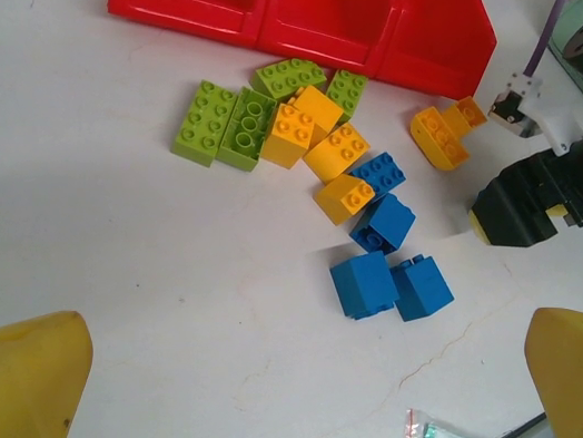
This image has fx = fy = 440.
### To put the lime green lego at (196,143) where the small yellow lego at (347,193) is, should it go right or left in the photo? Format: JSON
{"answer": "right"}

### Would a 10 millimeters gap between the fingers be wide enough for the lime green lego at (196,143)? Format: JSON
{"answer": false}

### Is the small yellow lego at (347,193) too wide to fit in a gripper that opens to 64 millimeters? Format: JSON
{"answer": false}

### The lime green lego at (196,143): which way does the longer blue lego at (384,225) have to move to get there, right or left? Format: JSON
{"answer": "left"}

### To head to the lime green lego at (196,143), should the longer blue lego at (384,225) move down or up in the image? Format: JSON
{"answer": "up"}

